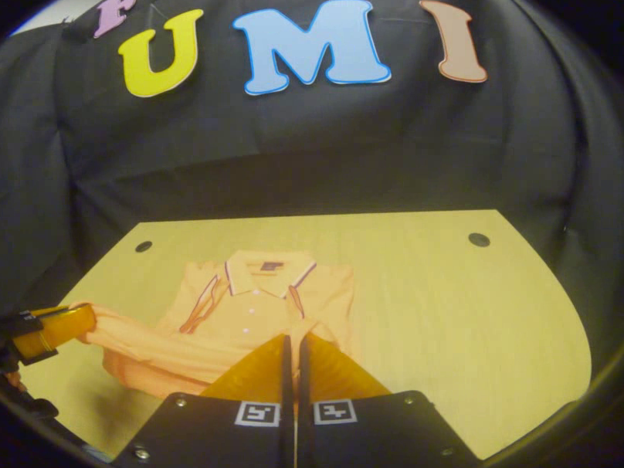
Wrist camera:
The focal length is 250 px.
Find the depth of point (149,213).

The depth of point (149,213) is 26.6 inches.

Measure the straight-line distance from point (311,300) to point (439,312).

Measured point to point, point (311,300) and point (439,312) are 7.9 inches apart.

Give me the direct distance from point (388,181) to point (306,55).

The distance separating point (388,181) and point (306,55) is roughly 15.2 inches.

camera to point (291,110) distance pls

From the lens, point (291,110) is about 19.2 inches away.

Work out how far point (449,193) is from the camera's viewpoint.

Point (449,193) sits 22.0 inches from the camera.

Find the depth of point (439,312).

Point (439,312) has a depth from the camera of 12.8 inches.

